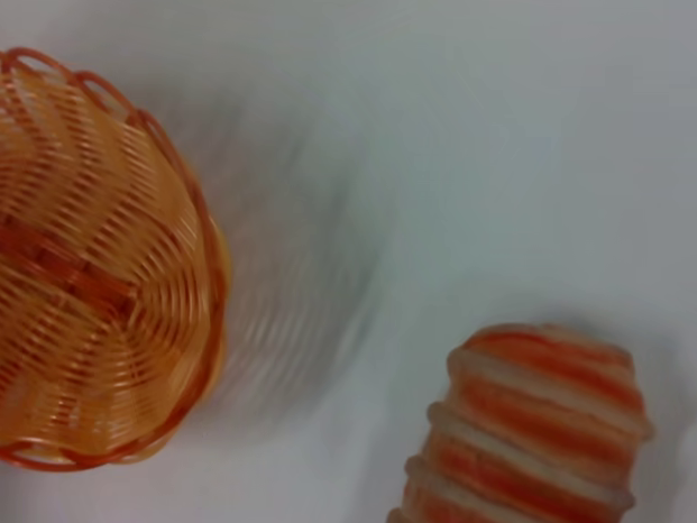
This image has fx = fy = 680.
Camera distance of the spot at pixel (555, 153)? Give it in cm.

~24.4 centimetres.

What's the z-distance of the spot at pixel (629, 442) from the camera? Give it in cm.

~19.3 centimetres.

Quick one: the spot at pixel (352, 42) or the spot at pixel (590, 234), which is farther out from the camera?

The spot at pixel (352, 42).

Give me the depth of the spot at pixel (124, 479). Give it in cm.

~26.0 centimetres.

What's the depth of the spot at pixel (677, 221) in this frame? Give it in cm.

~22.9 centimetres.

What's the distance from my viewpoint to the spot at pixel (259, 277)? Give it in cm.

~26.2 centimetres.

